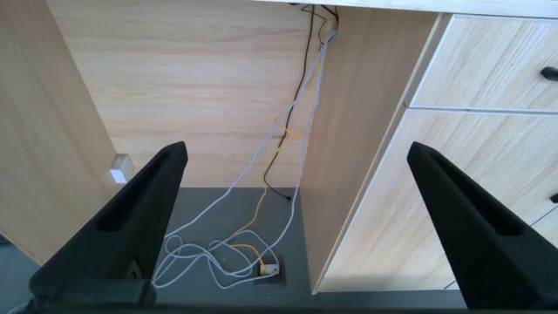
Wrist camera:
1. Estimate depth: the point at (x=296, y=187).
125.4 cm from the camera.
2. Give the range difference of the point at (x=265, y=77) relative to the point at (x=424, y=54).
51.0 cm more distance.
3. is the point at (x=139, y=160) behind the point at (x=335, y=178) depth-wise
yes
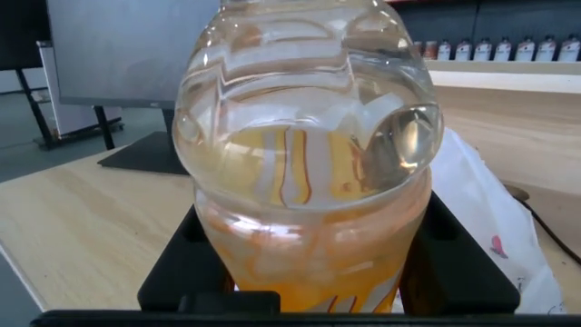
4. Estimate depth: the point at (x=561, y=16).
149.1 cm from the camera.
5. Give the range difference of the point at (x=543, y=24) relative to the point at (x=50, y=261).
118.8 cm more distance.
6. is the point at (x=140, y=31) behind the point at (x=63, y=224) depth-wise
yes
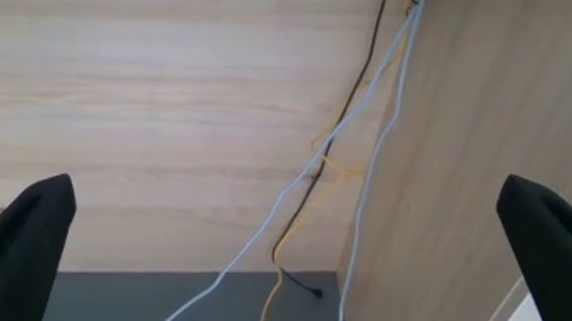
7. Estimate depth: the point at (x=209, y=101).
93.8 cm from the camera.
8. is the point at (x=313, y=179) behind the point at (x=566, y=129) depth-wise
yes
